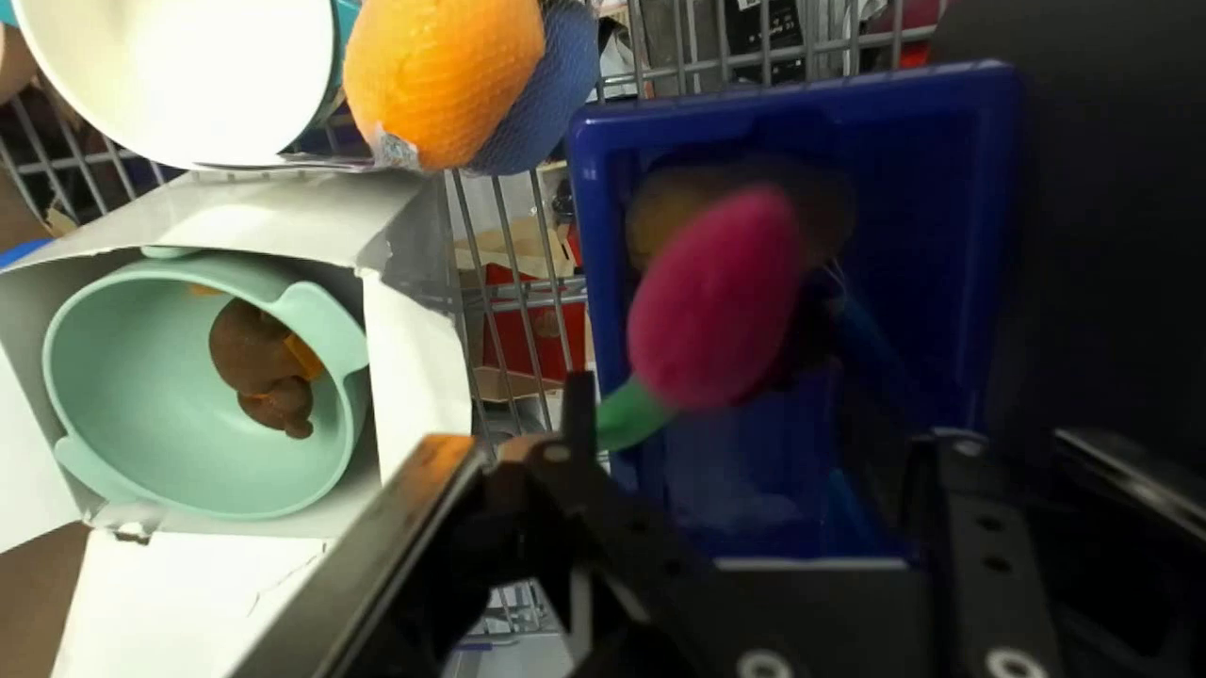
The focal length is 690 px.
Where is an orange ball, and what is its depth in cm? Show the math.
Location: (441, 57)
Edge pixels: (344, 85), (524, 85)
Apparent size = 524 - 344 = 180 px
Actual size ≈ 6.1 cm
Distance = focal length * actual size / apparent size = 690 * 6.1 / 180 = 23.4 cm
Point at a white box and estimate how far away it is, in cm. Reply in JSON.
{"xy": [177, 594], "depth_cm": 30.2}
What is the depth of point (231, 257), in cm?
25.1
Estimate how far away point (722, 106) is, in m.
0.210
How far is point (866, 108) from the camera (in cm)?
20.6
